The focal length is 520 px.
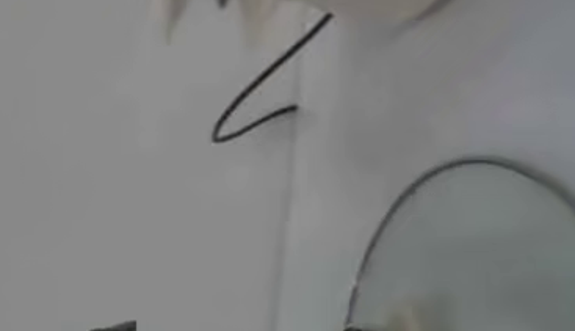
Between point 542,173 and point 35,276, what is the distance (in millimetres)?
527

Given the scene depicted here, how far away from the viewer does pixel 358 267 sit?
0.445 metres

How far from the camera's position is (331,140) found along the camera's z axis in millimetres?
563

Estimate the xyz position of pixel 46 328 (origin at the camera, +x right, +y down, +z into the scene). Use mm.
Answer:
(-279, 188, 551)

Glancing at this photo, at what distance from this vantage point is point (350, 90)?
52.8 centimetres

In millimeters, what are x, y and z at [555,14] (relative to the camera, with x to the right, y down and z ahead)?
(125, -70, 271)

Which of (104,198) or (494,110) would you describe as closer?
(494,110)

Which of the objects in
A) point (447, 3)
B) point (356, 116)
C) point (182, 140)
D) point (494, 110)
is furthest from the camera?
point (182, 140)

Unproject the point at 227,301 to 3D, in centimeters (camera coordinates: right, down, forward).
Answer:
(-7.5, 17.0, 63.0)

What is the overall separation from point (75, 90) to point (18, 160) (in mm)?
116

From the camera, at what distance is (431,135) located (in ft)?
1.187

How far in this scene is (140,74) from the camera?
67.0 centimetres

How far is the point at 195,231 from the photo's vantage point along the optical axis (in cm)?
63.9

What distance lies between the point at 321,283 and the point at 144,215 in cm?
24.1

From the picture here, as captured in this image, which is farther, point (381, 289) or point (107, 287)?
point (107, 287)

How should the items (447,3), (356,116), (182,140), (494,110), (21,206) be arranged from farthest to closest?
(182,140) → (21,206) → (356,116) → (447,3) → (494,110)

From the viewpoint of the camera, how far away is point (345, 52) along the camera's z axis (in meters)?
0.563

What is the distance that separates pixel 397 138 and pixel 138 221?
1.148 feet

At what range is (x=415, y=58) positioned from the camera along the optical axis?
403 millimetres

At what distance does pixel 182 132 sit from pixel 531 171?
480mm

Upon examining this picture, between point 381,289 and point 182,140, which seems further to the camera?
point 182,140

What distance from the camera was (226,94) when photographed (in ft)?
2.303

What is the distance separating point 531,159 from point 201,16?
21.58 inches
